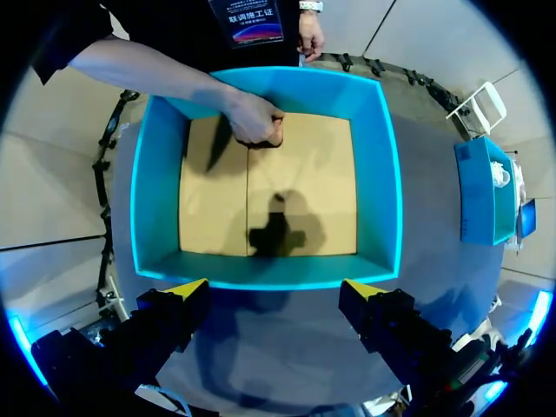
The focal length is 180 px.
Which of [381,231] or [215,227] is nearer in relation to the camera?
[381,231]

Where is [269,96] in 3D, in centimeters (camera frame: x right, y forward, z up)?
(-1.2, 27.8, 20.4)

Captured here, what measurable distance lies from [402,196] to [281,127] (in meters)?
0.305

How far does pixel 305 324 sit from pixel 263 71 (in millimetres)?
473

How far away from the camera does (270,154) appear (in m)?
0.340

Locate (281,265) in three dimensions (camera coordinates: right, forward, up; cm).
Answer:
(0.7, 28.2, -8.3)

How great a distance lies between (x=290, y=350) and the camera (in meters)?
0.342

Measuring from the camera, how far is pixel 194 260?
28.7 centimetres

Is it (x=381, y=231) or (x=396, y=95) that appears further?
(x=396, y=95)

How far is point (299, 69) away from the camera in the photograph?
205 mm

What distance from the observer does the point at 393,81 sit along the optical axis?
1.136 m

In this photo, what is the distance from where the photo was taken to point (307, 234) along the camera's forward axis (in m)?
0.342

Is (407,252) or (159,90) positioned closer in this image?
(159,90)

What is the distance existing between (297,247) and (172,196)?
10.23 inches

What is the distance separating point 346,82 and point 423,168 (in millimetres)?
307

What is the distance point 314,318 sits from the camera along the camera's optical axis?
34.3 centimetres

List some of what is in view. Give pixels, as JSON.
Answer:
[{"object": "person", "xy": [155, 69]}, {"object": "card", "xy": [246, 19]}]

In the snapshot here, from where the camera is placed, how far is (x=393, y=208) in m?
0.215
